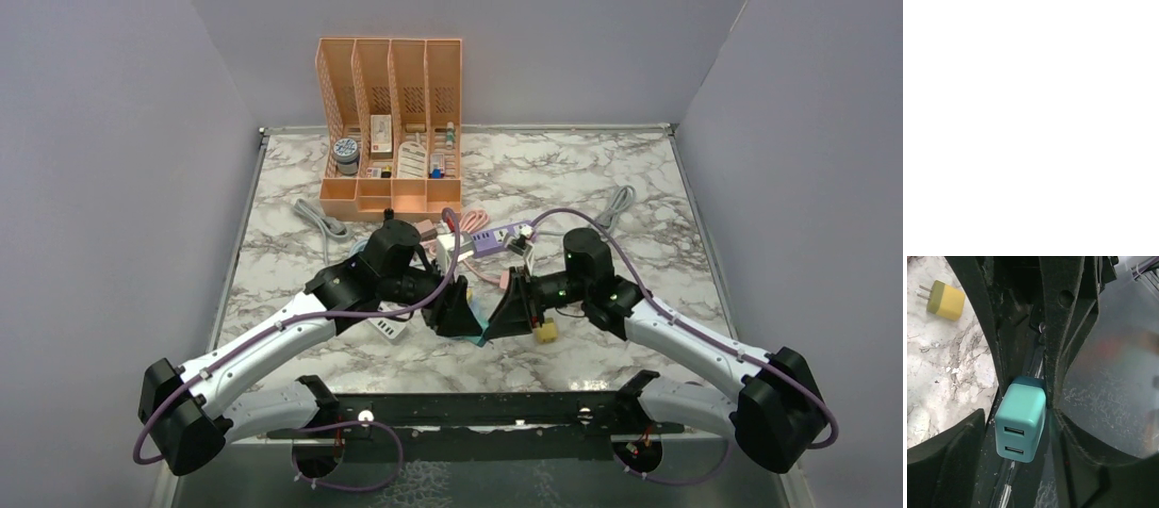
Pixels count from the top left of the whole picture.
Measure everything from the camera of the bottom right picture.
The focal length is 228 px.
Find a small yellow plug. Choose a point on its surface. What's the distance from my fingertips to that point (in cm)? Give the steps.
Where the fingertips would meet: pixel (1017, 413), depth: about 14.9 cm
Small yellow plug: pixel (942, 299), depth: about 31.3 cm
Forward = object depth - fingertip depth = 31.3 - 14.9 = 16.4 cm
Right of the fingertips: about -11.1 cm
Down from the fingertips: about -13.7 cm
Total distance = sqrt(forward^2 + right^2 + down^2) = sqrt(16.4^2 + (-11.1)^2 + (-13.7)^2) = 24.1 cm
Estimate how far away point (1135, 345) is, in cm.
62.2
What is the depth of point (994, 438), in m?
0.36
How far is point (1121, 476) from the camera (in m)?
0.04
